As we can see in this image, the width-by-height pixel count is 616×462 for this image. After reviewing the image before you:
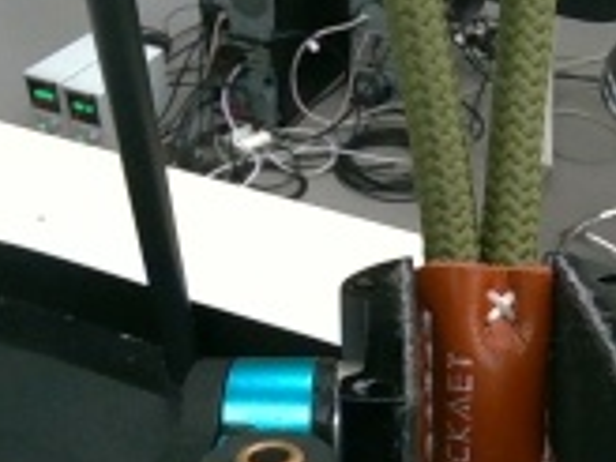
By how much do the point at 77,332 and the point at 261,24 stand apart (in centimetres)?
127.0

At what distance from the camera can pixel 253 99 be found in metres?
1.619

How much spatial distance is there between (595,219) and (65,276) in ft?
4.236

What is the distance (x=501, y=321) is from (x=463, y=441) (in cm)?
1.4

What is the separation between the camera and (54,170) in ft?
1.391

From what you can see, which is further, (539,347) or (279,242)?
(279,242)

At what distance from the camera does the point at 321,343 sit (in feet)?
0.914

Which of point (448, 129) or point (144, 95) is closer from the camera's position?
point (448, 129)

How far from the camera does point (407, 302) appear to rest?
0.083 m

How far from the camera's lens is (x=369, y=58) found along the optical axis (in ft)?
5.409

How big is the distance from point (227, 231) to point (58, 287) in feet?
0.332

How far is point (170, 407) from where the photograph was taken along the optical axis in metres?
0.291

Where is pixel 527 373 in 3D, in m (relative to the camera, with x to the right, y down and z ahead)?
(0.024, 0.015, 0.085)

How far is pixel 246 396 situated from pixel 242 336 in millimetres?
211

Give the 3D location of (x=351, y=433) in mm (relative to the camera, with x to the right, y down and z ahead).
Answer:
(4, 19, 74)

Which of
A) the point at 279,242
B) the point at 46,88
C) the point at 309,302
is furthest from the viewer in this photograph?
the point at 46,88

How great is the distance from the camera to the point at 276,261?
1.254 feet

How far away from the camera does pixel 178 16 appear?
1.989 m

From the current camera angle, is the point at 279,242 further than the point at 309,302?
Yes

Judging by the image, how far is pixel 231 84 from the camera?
5.296 feet

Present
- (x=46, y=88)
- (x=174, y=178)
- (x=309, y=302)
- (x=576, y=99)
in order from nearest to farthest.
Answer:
(x=309, y=302) < (x=174, y=178) < (x=46, y=88) < (x=576, y=99)

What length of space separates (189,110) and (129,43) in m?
1.411

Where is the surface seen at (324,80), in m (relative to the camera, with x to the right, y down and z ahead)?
(0.039, -0.302, 1.693)
